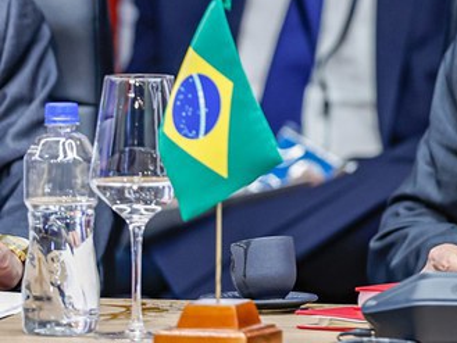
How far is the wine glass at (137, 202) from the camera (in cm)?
412.5
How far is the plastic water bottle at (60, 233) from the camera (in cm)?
423.4
